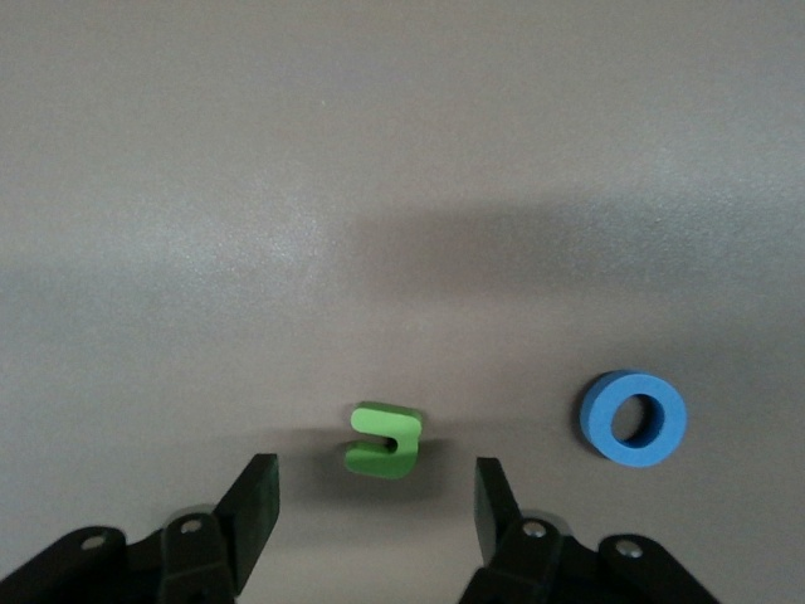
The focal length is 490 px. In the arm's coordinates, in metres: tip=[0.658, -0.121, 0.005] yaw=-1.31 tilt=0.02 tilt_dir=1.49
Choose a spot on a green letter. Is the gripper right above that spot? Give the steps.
Green letter: at (406, 443)
Spot straight below the gripper: (378, 479)
Offset right in the image ≈ 0.011 m
Offset up in the image ≈ 0.017 m
Image right, in the arm's axes = (cos(yaw), sin(yaw)) = (cos(-1.31), sin(-1.31)) = (0.258, -0.966)
Image up, in the arm's axes = (-sin(yaw), cos(yaw)) = (0.966, 0.258)
Move = offset right × image right + offset up × image up = 0.011 × (0.258, -0.966) + 0.017 × (0.966, 0.258) = (0.019, -0.006) m
New position = tip + move = (0.658, -0.121) + (0.019, -0.006) = (0.677, -0.127) m
Distance to move = √(0.019² + (-0.006)²) = 0.01992 m
Lined up (within 0.02 m)? 0.01992 < 0.02, so yes
